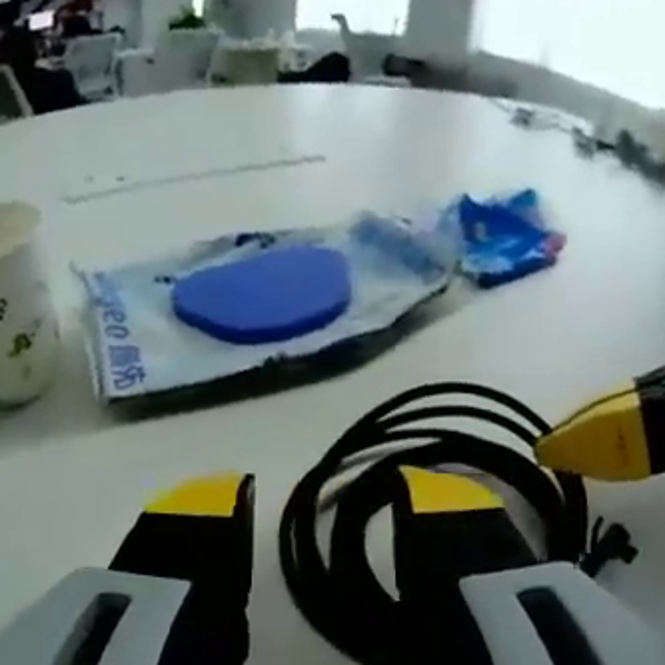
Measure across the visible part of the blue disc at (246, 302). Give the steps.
Actual size ≈ 10.1 cm
Opposite edges: (180, 319), (348, 277)
Apparent size = √((348 − 180)² + (319 − 277)²) = 173 px
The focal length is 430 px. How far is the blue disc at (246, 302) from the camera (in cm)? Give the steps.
Depth = focal length × actual size ÷ apparent size = 430 × 10.1 ÷ 173 = 25.1 cm
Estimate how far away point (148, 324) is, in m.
0.21
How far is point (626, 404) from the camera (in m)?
0.10
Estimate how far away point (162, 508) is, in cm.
8.1
